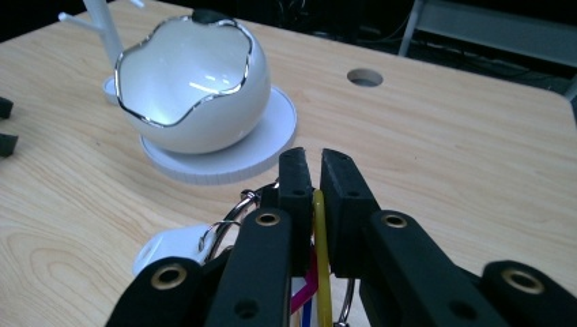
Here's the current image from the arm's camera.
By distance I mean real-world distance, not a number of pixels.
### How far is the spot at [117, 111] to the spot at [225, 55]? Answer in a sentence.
The distance from the spot at [117, 111] to the spot at [225, 55] is 6.0 inches.

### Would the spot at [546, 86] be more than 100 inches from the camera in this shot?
no

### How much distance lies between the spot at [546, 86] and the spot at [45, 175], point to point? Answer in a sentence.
The distance separating the spot at [546, 86] and the spot at [45, 175] is roughly 81.8 inches.

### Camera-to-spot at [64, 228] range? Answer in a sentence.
The z-distance from the camera to the spot at [64, 228] is 9.6 inches.

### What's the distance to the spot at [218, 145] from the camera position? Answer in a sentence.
In this image, the depth of the spot at [218, 145] is roughly 10.1 inches.

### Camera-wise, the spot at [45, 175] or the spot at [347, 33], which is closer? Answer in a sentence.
In this photo, of the spot at [45, 175] and the spot at [347, 33], the one closer to the camera is the spot at [45, 175].

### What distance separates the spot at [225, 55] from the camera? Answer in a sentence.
Seen from the camera, the spot at [225, 55] lies at a depth of 12.2 inches.

